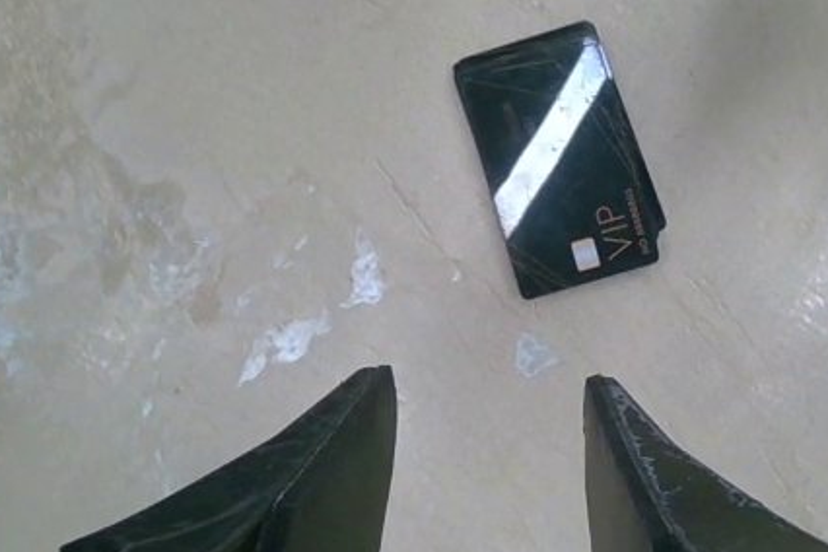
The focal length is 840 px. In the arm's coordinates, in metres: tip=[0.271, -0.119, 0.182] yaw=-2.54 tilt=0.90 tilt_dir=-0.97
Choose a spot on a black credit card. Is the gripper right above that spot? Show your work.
Black credit card: at (568, 177)
Spot straight below the gripper: (509, 343)
Offset right in the image ~ 0.022 m
Offset up in the image ~ 0.062 m
Image right, in the arm's axes = (cos(yaw), sin(yaw)) = (cos(-2.54), sin(-2.54)) = (-0.824, -0.566)
Image up, in the arm's axes = (-sin(yaw), cos(yaw)) = (0.566, -0.824)
Move = offset right * image right + offset up * image up = 0.022 * (-0.824, -0.566) + 0.062 * (0.566, -0.824) = (0.017, -0.064) m
Target = tip + move = (0.271, -0.119) + (0.017, -0.064) = (0.288, -0.183) m
Length of the move = sqrt(0.017**2 + (-0.064)**2) = 0.066 m
Lined up (within 0.02 m)? 0.066 >= 0.02, so no
